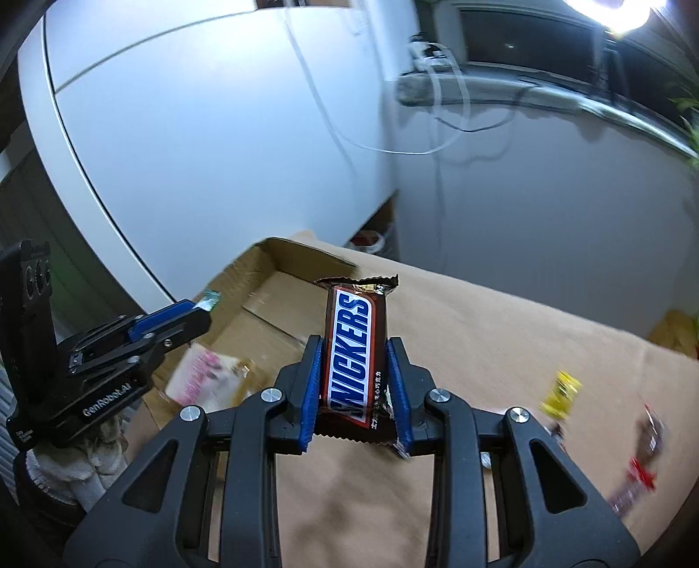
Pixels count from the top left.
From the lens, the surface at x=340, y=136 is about 0.484 m away.
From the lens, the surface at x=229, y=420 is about 0.068 m away.
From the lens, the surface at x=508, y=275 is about 0.690 m away.
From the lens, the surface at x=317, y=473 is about 0.186 m away.
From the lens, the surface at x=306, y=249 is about 0.308 m away.
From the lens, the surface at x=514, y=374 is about 0.210 m away.
